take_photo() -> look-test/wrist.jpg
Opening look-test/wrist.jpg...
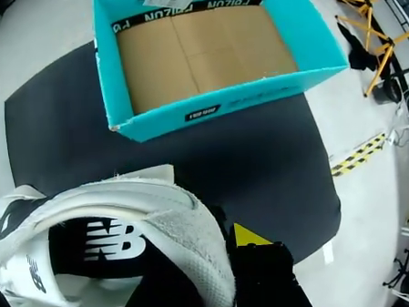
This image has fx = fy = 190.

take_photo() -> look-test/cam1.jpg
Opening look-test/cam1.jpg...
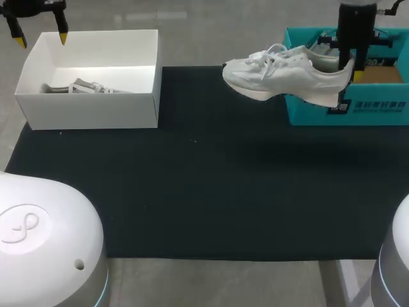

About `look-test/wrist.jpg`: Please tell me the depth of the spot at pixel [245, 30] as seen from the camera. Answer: approximately 39.3 cm
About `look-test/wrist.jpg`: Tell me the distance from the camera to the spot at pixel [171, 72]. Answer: approximately 37.2 cm
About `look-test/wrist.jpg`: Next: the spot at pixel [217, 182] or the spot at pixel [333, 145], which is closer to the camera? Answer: the spot at pixel [217, 182]
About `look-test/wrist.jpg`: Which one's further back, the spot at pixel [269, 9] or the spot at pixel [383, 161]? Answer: the spot at pixel [383, 161]
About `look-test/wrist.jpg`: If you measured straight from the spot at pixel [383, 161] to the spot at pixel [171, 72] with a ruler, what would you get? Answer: approximately 213.5 cm
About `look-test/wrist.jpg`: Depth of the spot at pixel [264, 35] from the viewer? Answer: approximately 39.7 cm
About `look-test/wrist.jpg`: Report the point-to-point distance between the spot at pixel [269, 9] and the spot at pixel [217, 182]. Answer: approximately 46.0 cm
